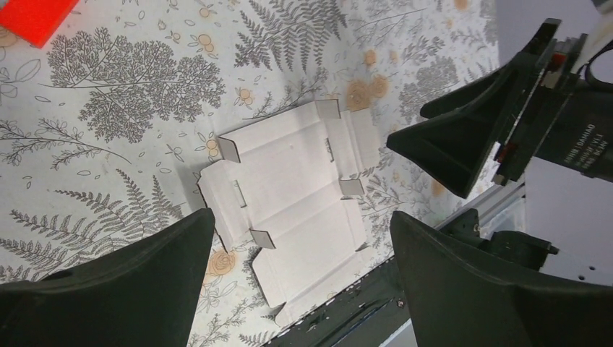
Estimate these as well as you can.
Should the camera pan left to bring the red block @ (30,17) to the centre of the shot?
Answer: Yes
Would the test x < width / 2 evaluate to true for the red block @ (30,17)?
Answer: Yes
